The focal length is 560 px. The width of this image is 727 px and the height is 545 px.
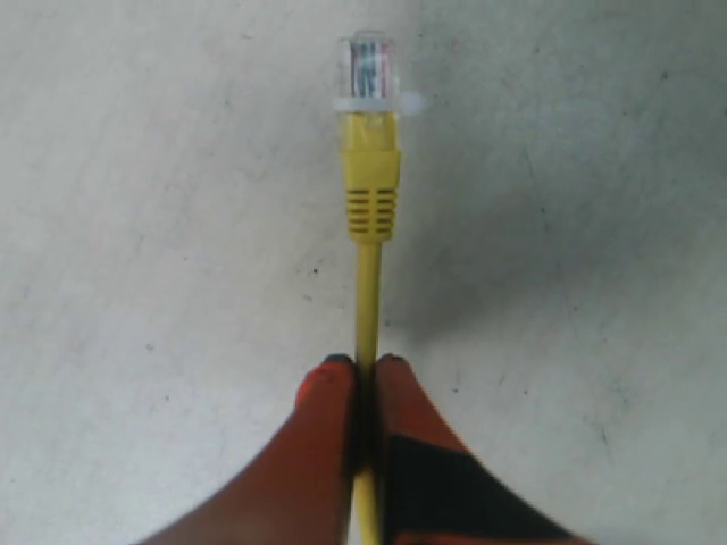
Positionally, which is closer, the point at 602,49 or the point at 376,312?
the point at 376,312

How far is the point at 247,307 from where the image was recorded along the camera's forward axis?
14.4 centimetres

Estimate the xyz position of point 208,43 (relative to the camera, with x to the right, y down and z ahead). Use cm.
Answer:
(-3.8, -5.1, 14.1)

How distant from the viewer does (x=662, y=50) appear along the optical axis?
140 millimetres

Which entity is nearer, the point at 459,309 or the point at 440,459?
the point at 440,459

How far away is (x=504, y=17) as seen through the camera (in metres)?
0.139

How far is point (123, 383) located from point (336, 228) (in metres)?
0.068

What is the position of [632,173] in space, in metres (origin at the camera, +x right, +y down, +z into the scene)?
(0.068, -0.019, 0.142)

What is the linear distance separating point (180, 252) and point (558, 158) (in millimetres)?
99

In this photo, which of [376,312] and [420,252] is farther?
[420,252]

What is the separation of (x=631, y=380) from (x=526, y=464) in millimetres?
34

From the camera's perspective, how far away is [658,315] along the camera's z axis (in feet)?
0.471

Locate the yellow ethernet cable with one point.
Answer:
(366, 300)

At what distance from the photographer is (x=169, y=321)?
0.473 ft

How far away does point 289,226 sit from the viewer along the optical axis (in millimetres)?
143

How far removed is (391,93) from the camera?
0.098 metres

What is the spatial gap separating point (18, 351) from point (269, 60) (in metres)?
0.098

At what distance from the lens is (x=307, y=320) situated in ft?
0.473
